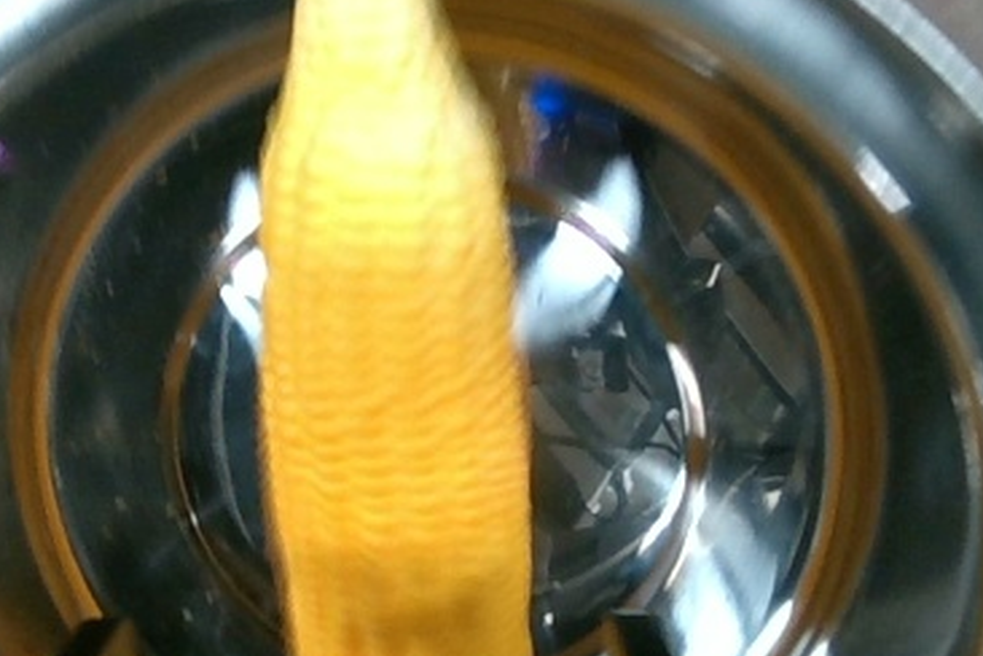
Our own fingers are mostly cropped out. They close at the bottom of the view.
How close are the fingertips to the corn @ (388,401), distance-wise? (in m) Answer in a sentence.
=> From the fingertips, the distance to the corn @ (388,401) comes to 0.039 m.
